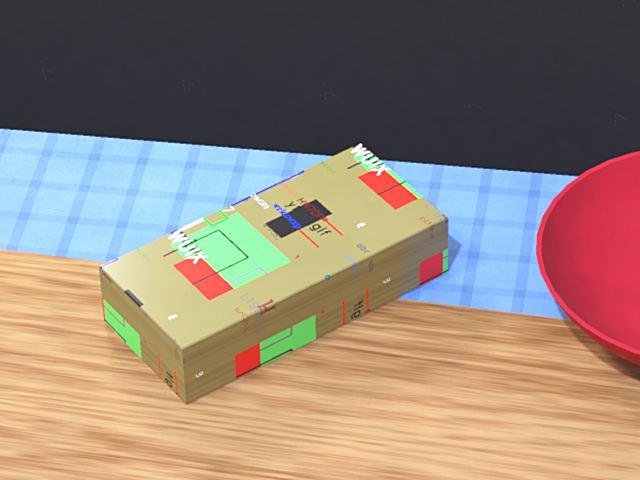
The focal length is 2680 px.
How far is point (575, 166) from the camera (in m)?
1.845
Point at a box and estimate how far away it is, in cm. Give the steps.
Position in the image: (273, 271)
Endpoints: (126, 343), (421, 196)
Size in the image = √((421 - 126)² + (343 - 196)²) = 330 px
Physical size ≈ 19.0 cm
Distance from the camera = focal length × physical size / size in the image = 2680 × 19.0 / 330 = 154.3 cm
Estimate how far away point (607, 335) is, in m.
1.498
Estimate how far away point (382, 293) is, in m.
1.532
